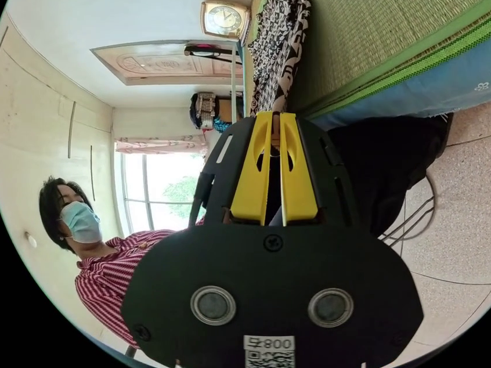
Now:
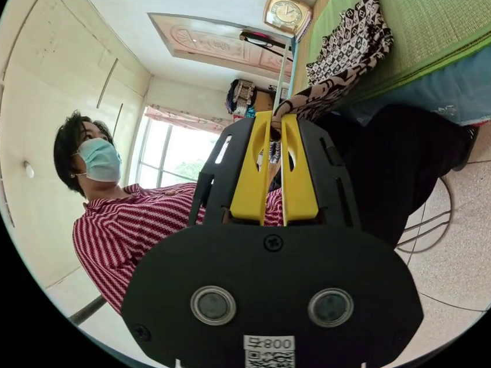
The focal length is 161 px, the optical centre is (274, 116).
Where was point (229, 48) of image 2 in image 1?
[179, 65]
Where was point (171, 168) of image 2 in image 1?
[157, 196]
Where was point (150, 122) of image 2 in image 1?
[123, 156]
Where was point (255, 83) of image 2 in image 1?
[215, 93]
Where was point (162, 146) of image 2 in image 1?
[141, 177]
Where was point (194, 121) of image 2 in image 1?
[165, 144]
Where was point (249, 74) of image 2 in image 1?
[207, 85]
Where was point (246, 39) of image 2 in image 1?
[191, 53]
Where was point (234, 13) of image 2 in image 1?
[173, 29]
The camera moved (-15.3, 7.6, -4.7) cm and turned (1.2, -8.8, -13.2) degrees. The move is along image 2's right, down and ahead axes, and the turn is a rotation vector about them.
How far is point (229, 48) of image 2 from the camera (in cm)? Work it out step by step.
Same point in image 1: (179, 65)
Lens distortion: too large to triangulate
Estimated depth ≈ 210.9 cm
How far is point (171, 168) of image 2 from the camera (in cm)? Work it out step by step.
Same point in image 1: (157, 196)
Lens distortion: too large to triangulate
Estimated depth ≈ 317.1 cm
